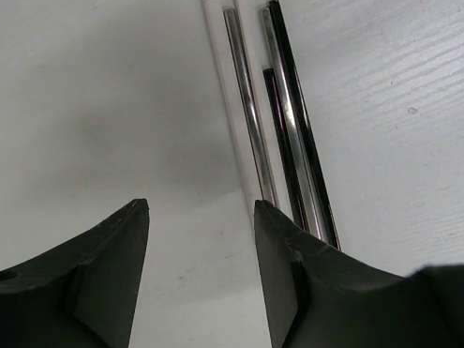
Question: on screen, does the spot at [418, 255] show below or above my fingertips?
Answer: below

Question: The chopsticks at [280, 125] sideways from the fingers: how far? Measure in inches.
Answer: 1.3 right

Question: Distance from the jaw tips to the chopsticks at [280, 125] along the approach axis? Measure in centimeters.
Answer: 2.3

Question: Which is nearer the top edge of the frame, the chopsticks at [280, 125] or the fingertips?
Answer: the chopsticks at [280, 125]

